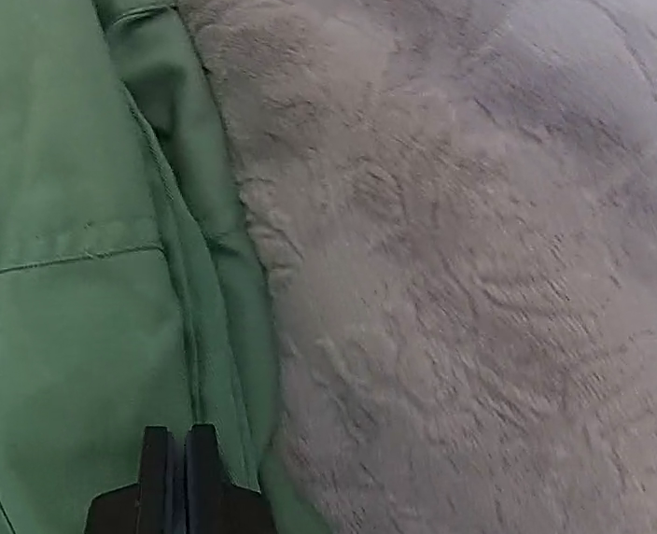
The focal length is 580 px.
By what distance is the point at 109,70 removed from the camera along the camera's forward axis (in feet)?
0.482

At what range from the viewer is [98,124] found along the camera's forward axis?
14.5cm

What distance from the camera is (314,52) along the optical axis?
166 mm

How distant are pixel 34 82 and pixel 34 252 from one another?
5.4 centimetres

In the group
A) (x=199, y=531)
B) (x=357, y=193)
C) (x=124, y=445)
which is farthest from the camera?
(x=357, y=193)

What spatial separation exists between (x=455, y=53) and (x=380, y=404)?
0.099 meters

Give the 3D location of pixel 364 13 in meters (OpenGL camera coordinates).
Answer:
(0.014, 0.076, -0.163)

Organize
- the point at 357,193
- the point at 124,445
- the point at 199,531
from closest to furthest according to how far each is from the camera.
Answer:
the point at 199,531 < the point at 124,445 < the point at 357,193

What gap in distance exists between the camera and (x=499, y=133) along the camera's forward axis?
0.149 metres

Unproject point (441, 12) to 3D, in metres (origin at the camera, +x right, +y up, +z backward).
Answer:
(0.037, 0.073, -0.154)

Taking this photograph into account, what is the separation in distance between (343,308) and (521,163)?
63 mm

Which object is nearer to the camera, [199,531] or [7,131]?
[199,531]

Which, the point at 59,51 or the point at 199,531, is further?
the point at 59,51

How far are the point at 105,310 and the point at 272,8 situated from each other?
0.109 metres

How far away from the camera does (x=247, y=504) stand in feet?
0.296

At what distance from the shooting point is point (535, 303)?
0.143 m

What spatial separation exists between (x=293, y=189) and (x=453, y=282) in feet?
0.173

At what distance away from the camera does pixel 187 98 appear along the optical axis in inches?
6.89

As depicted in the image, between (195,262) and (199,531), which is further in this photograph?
(195,262)

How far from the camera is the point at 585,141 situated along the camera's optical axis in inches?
5.63

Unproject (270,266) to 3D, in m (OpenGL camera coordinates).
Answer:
(-0.017, 0.000, -0.168)

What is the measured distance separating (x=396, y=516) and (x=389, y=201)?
3.37 inches

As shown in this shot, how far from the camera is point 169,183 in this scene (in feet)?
0.515
